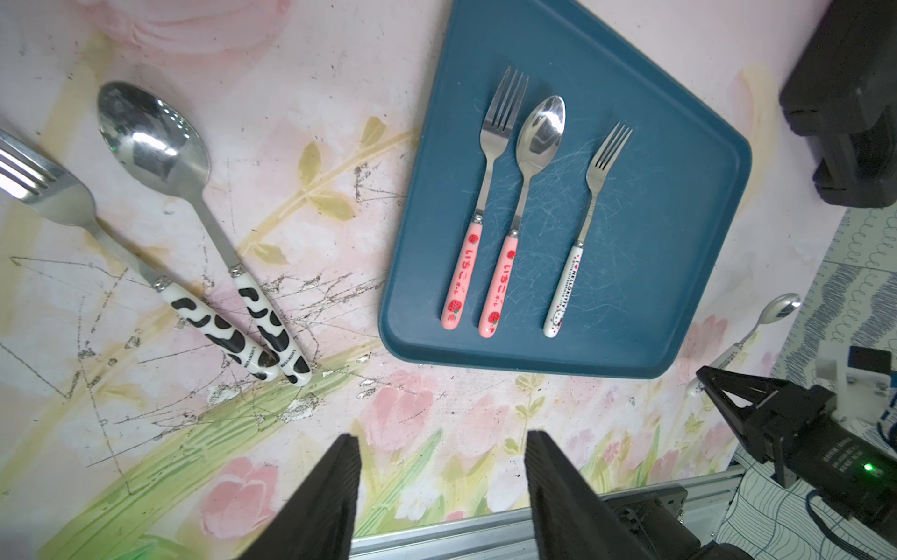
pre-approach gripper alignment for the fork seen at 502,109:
right: 4 centimetres / up: 8 centimetres
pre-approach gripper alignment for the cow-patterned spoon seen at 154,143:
left: 14 centimetres / up: 7 centimetres
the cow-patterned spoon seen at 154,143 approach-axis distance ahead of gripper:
10 centimetres
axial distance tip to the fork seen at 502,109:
19 centimetres
